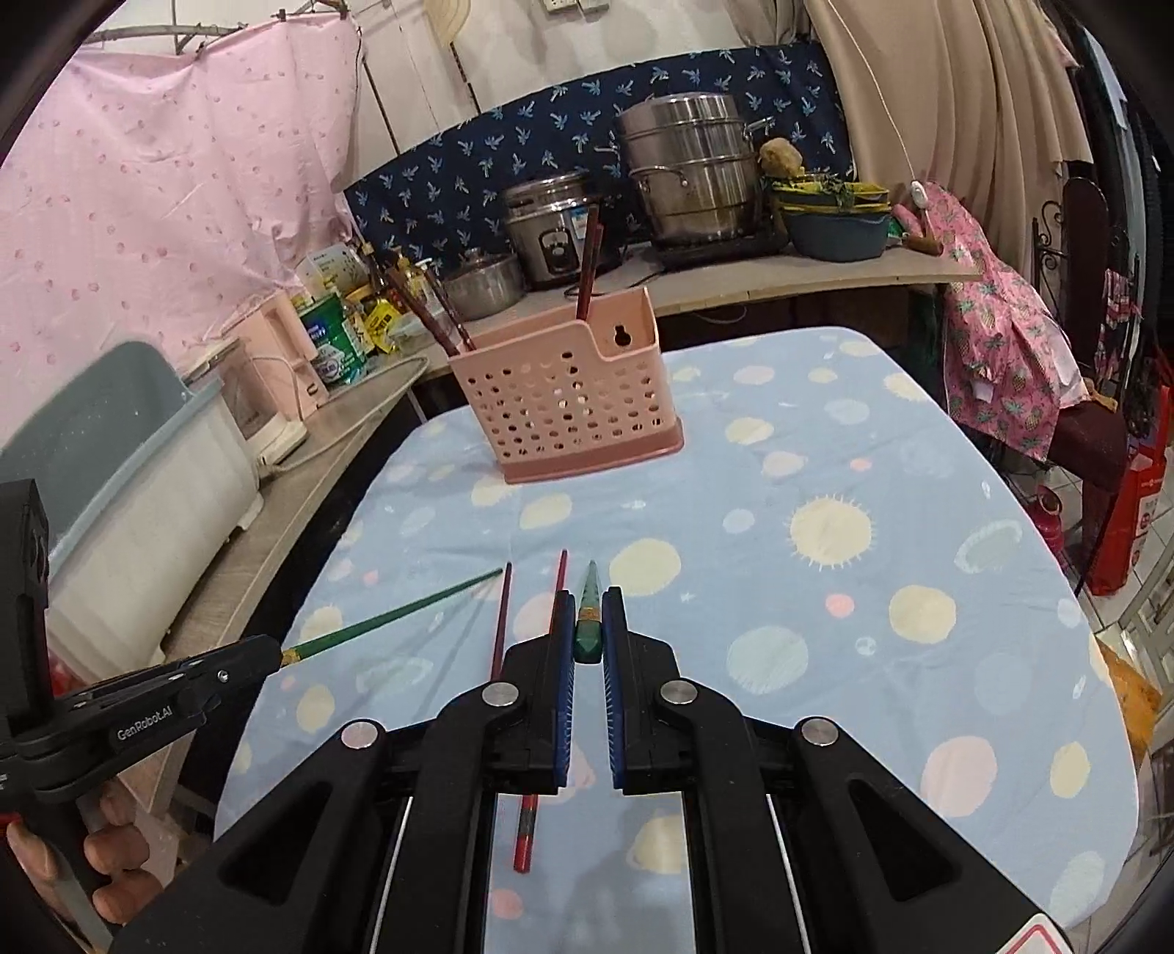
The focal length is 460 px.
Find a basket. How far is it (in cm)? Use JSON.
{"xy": [564, 395], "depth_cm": 39.3}
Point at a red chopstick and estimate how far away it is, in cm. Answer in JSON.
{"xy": [527, 816], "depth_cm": 20.3}
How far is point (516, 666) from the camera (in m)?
0.087
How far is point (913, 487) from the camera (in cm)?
29.0
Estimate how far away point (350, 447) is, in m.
0.545
